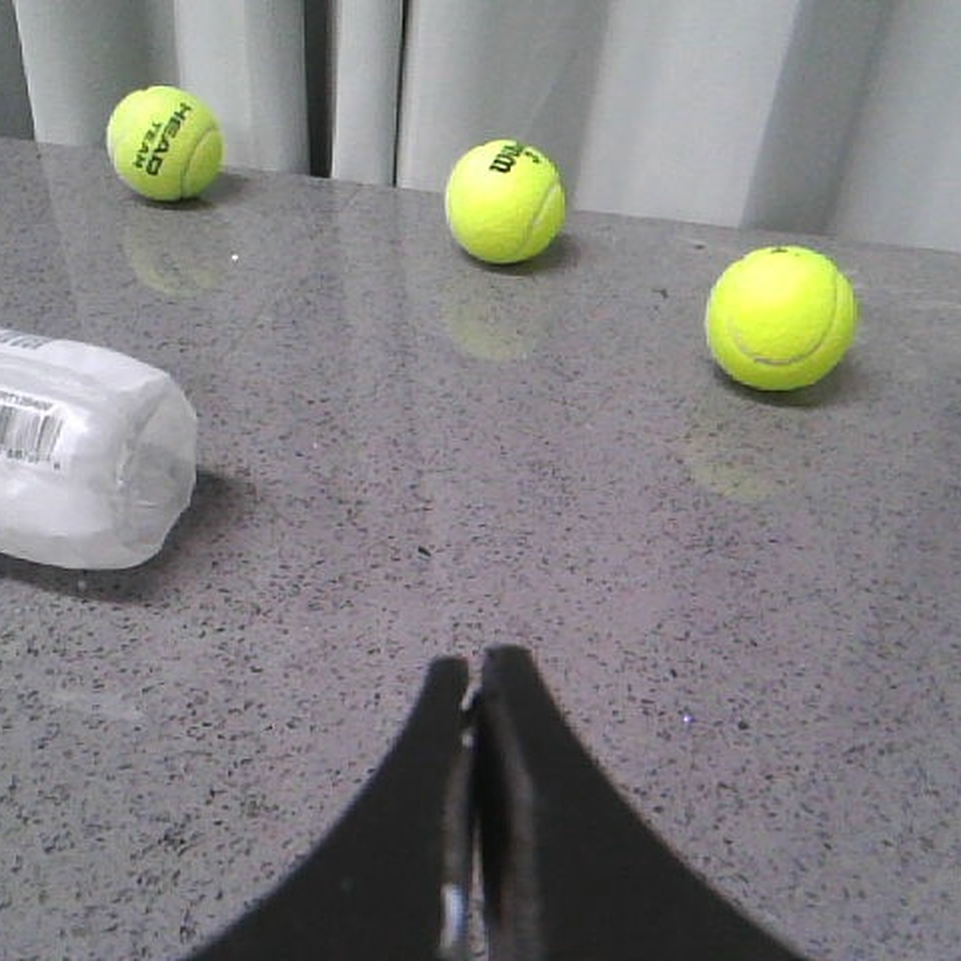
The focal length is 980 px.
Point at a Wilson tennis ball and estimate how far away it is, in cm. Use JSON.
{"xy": [505, 195], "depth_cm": 53.6}
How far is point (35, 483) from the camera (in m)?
0.30
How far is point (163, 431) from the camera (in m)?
0.33
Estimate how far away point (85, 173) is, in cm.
65.2
